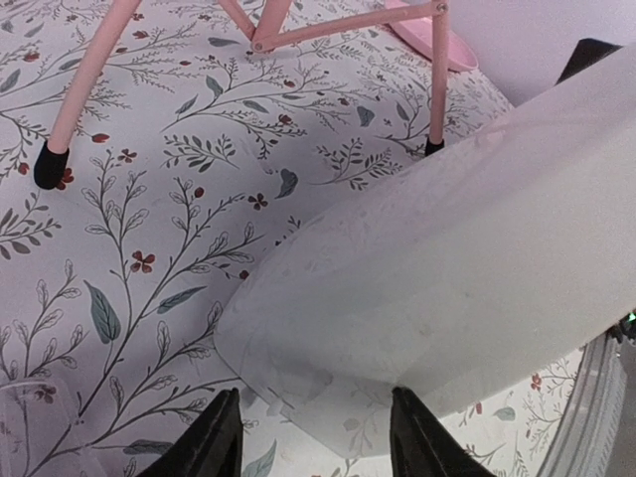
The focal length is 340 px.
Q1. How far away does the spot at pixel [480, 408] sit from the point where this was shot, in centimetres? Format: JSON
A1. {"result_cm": 20.5}

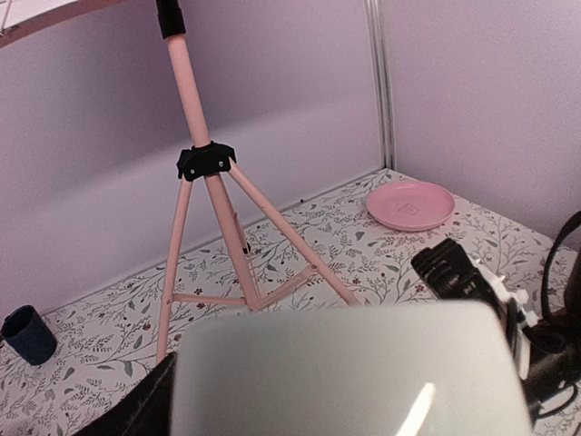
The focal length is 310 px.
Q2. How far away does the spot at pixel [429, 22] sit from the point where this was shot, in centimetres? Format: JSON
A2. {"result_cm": 57.2}

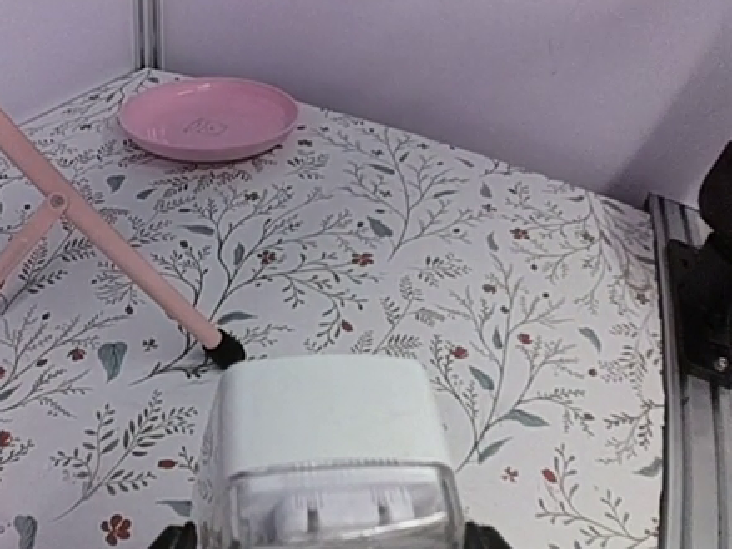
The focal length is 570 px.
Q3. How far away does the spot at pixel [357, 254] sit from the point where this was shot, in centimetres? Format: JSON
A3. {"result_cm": 46.0}

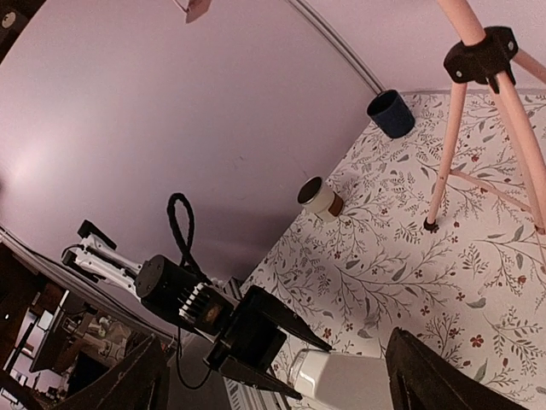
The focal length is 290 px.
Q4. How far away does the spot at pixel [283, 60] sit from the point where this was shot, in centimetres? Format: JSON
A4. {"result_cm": 73.2}

